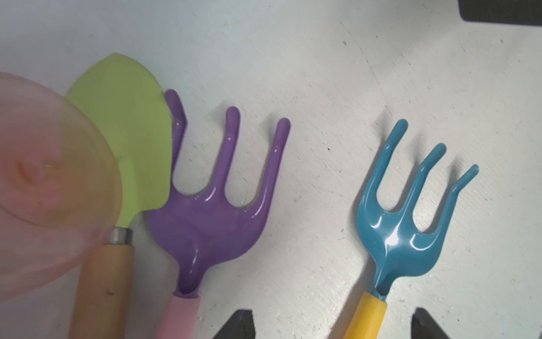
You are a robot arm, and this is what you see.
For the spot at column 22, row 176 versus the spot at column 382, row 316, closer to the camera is the spot at column 22, row 176.
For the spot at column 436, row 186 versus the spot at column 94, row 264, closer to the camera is the spot at column 94, row 264.
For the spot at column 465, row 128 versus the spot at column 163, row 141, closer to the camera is the spot at column 163, row 141.
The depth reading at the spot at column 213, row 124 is nineteen centimetres.
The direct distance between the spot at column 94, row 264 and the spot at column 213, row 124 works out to ten centimetres.
